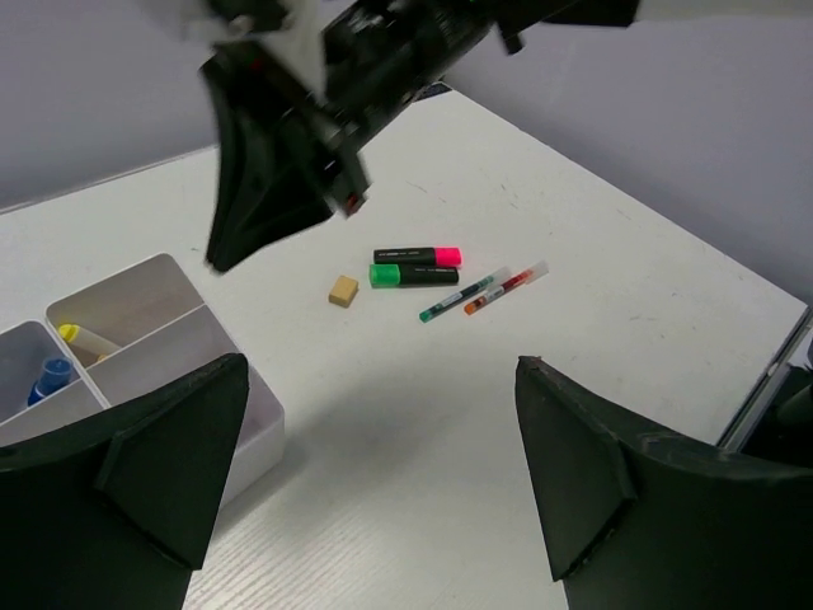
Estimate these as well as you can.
Operator question: is the beige eraser to the gripper's left in this view?
Answer:
Yes.
how far ahead along the gripper direction is the beige eraser
(Unit: cm)
Answer:
28.7 cm.
